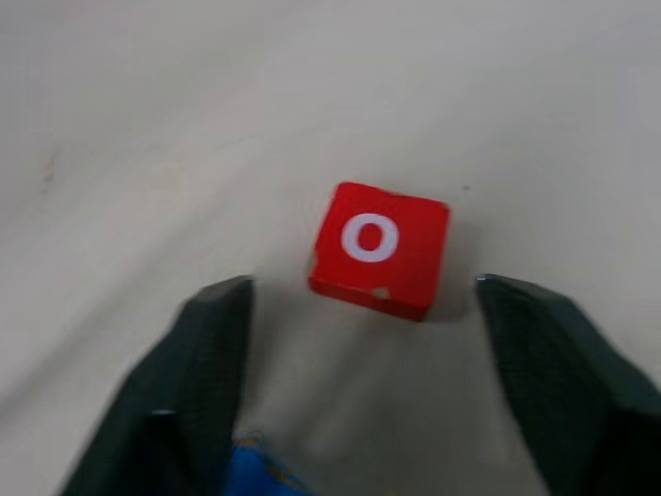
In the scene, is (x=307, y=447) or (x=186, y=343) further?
(x=307, y=447)

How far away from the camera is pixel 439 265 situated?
0.330 ft

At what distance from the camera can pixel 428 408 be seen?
97 mm

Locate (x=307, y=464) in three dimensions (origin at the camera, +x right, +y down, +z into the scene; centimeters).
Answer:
(-0.4, 4.9, 9.2)

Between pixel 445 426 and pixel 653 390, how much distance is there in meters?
0.044

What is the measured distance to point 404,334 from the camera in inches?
4.20

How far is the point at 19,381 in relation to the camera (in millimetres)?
103

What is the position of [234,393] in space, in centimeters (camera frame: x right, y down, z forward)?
(-2.0, 3.2, 8.9)

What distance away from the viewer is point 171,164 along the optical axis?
0.134m

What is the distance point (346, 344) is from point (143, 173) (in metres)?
0.086

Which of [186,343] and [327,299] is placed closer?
[186,343]

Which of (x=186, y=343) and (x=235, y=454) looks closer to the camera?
(x=186, y=343)

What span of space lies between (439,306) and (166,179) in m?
0.093

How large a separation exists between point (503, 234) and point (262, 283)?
0.069 m

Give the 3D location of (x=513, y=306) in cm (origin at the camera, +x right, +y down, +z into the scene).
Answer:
(3.9, 1.2, 8.3)

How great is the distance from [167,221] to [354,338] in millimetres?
67

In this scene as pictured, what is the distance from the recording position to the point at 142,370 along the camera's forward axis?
6.6 centimetres

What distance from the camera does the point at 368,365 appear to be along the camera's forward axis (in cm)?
10.3

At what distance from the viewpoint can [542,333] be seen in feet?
0.241

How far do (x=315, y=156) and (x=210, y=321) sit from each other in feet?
0.239

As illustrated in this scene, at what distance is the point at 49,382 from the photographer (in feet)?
0.338
